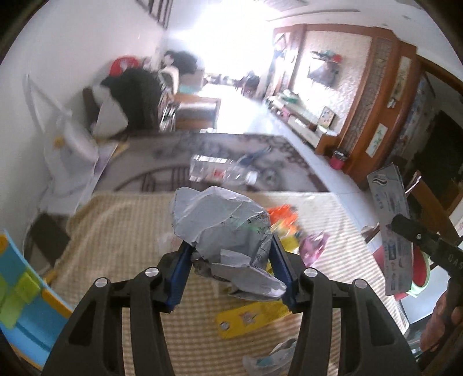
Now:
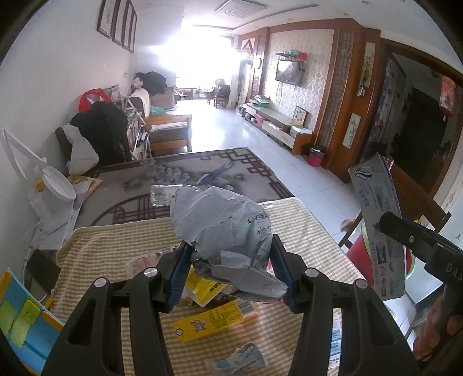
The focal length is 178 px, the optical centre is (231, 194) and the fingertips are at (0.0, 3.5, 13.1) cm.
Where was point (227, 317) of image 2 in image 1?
[279, 309]
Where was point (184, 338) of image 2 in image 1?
[229, 334]
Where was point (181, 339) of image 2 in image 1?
[226, 334]
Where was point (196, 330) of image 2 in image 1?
[245, 323]
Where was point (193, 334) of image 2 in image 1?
[240, 328]
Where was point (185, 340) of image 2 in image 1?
[230, 336]
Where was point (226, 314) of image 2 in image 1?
[279, 305]
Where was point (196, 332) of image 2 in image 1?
[244, 326]
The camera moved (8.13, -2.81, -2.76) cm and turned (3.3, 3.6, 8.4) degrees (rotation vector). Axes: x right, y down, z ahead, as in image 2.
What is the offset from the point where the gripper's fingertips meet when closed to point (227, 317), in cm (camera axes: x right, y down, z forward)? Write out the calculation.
In image 1: (279, 309)
Lens distortion: too large to triangulate
Estimated depth ~ 22.1 cm
Right of the camera ~ -0.6 cm
Down from the camera ~ 18.3 cm
From the fingertips = (right, down, depth) - fingertips = (-0.6, 18.3, 22.1) - (0.0, 3.5, 13.1) = (-0.6, 14.8, 9.0) cm
Between the fingers? no
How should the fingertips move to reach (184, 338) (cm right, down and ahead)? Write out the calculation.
In image 1: (229, 334)
Lens distortion: too large to triangulate
Estimated depth ~ 18.8 cm
Right of the camera ~ -6.8 cm
Down from the camera ~ 20.9 cm
From the fingertips = (right, down, depth) - fingertips = (-6.8, 20.9, 18.8) - (0.0, 3.5, 13.1) = (-6.8, 17.4, 5.7) cm
Between the fingers? no
